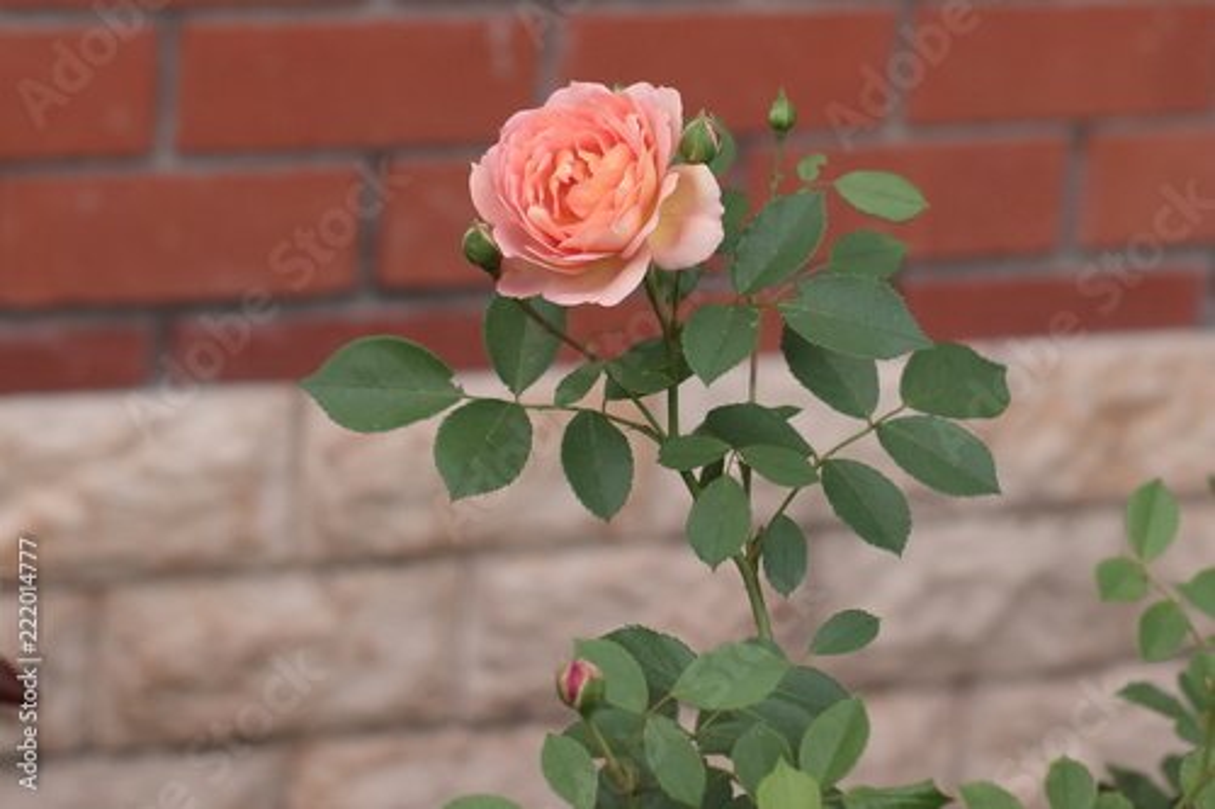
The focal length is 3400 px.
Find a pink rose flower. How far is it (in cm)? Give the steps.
Location: (594, 195)
Opposite edges: (484, 219), (708, 168)
Span in pixels = √((708 − 484)² + (219 − 168)²) = 230 px
Actual span ≈ 8.4 cm
Distance from the camera = focal length × actual span / span in pixels = 3400 × 8.4 / 230 = 124.2 cm
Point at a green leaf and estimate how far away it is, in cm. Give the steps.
Location: (382, 385)
Opposite edges: (300, 385), (458, 387)
Span in pixels = √((458 − 300)² + (387 − 385)²) = 158 px
Actual span ≈ 6.0 cm
Distance from the camera = focal length × actual span / span in pixels = 3400 × 6.0 / 158 = 129.1 cm
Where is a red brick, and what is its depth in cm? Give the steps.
Location: (351, 83)
Opposite edges: (181, 91), (533, 74)
Span in pixels = √((533 − 181)² + (91 − 74)²) = 352 px
Actual span ≈ 21.2 cm
Distance from the camera = focal length × actual span / span in pixels = 3400 × 21.2 / 352 = 204.8 cm
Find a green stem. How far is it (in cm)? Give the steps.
Location: (591, 358)
Opposite edges: (513, 300), (664, 433)
Span in pixels = √((664 − 513)² + (433 − 300)²) = 201 px
Actual span ≈ 7.7 cm
Distance from the camera = focal length × actual span / span in pixels = 3400 × 7.7 / 201 = 130.2 cm
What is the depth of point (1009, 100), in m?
2.198
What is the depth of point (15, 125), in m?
1.972
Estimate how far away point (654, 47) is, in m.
2.092
